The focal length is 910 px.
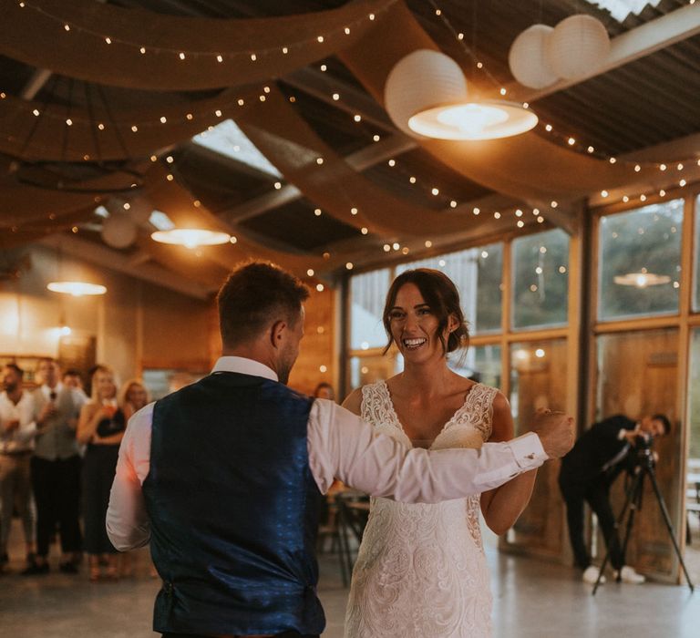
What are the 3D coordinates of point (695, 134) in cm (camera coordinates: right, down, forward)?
(274, -146, 723)

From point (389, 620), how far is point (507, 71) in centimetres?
534

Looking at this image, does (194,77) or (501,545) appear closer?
(194,77)

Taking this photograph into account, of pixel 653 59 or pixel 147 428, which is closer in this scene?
pixel 147 428

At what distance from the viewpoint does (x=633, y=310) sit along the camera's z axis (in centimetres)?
794

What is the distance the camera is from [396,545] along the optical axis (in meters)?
2.28

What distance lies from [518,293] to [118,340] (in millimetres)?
8671

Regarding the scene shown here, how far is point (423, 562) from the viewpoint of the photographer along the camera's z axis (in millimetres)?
2240

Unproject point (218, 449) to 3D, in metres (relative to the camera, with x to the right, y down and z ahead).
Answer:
(-0.24, 0.24, 1.66)

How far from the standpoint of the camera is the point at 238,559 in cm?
164

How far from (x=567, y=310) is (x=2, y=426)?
5.13 m

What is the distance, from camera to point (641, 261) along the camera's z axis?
784cm

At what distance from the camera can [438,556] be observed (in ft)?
7.35

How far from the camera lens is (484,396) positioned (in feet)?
7.91

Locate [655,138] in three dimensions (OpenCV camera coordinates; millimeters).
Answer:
(2509, -1477, 7496)

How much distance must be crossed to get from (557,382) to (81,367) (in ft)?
30.5

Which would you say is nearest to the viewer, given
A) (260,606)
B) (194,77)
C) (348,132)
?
(260,606)

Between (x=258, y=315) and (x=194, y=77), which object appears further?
(x=194, y=77)

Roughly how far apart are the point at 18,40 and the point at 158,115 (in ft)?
5.45

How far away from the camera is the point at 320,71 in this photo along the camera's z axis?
773 centimetres

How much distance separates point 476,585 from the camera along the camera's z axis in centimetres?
223

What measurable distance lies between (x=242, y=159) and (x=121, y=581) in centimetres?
549

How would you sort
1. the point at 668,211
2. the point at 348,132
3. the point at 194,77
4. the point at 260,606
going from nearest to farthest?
1. the point at 260,606
2. the point at 194,77
3. the point at 668,211
4. the point at 348,132
